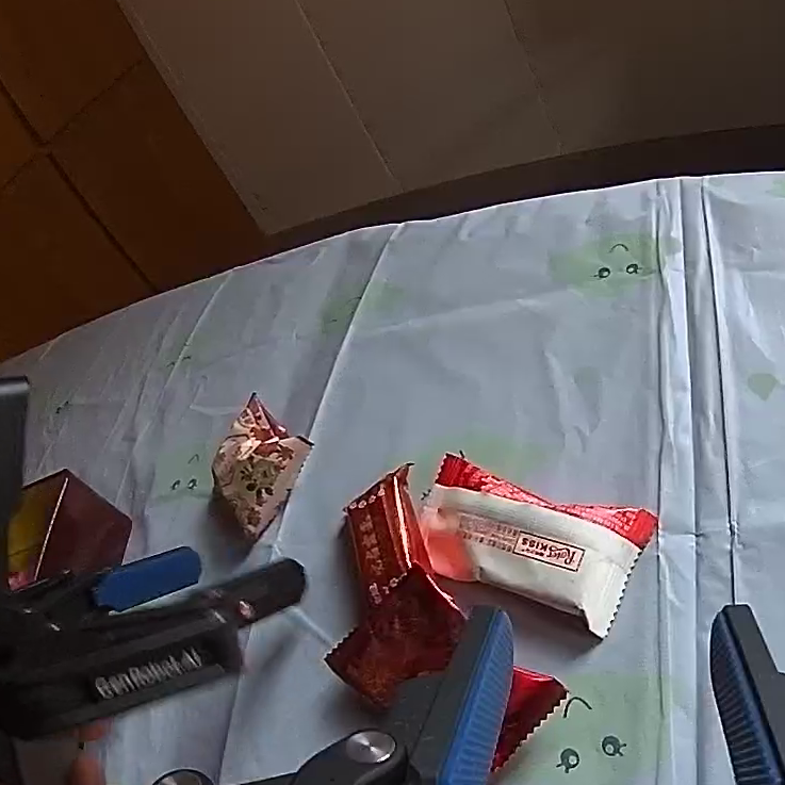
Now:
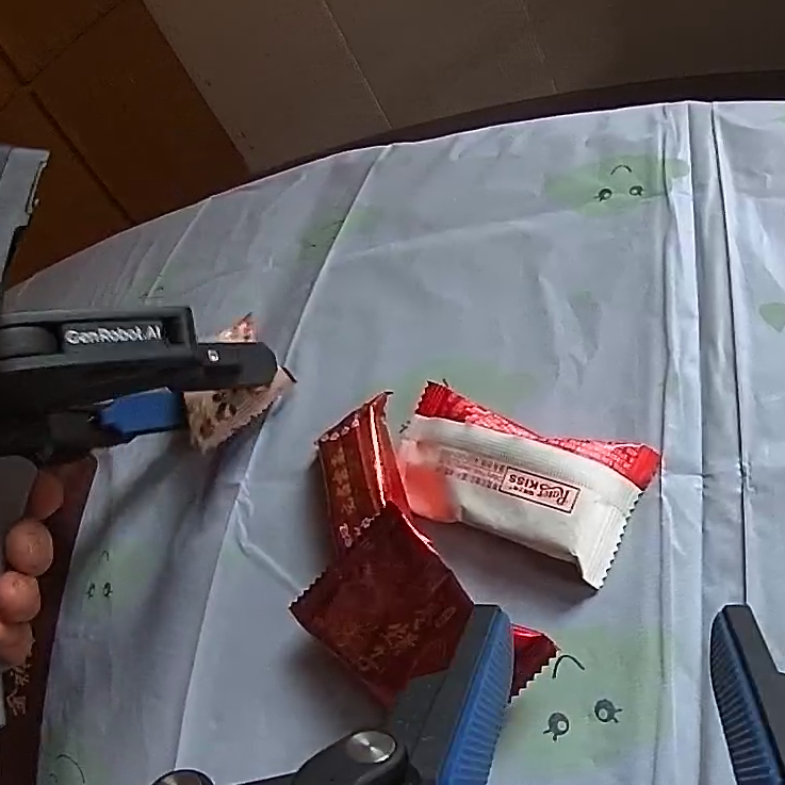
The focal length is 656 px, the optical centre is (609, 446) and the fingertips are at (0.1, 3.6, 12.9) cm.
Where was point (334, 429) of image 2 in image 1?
[361, 498]
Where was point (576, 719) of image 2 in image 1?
[586, 754]
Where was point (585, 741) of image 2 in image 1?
[594, 773]
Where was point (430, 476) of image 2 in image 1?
[451, 540]
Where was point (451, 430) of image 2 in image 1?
[468, 498]
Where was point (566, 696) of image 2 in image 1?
[576, 733]
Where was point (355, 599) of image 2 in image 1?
[385, 650]
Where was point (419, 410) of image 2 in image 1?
[438, 480]
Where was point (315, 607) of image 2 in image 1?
[348, 658]
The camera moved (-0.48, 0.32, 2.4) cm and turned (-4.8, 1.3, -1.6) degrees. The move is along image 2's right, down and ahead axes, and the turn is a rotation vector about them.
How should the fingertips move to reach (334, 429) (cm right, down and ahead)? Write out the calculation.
Match in image 1: (361, 498)
Lens distortion: too large to triangulate
Estimated depth ≈ 23.0 cm
Right of the camera ≈ -10.3 cm
Down from the camera ≈ -0.6 cm
From the fingertips = (right, down, depth) − fingertips = (-10.3, -0.6, 23.0) − (0.1, 3.6, 12.9) = (-10.4, -4.2, 10.1) cm
If I closed now, would that point be between the fingertips? no
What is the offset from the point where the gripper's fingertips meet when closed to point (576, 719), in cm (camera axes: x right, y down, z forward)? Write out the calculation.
Match in image 1: (586, 754)
Lens distortion: too large to triangulate
Estimated depth ≈ 17.5 cm
Right of the camera ≈ -0.9 cm
Down from the camera ≈ 7.8 cm
From the fingertips = (right, down, depth) − fingertips = (-0.9, 7.8, 17.5) − (0.1, 3.6, 12.9) = (-1.0, 4.2, 4.6) cm
If I closed now, would that point be between the fingertips? no
